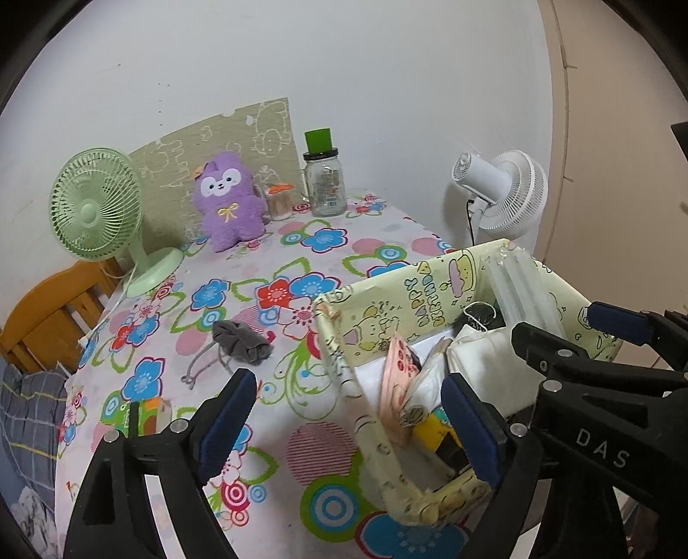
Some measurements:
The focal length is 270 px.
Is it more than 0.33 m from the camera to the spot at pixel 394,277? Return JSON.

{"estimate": false}

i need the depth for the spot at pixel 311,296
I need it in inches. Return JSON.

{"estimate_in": 13.9}

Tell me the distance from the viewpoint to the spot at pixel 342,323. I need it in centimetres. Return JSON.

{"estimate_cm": 20.4}

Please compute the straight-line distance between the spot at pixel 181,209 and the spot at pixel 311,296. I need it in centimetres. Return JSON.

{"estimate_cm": 46.7}

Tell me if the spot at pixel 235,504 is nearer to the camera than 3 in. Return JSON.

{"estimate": false}

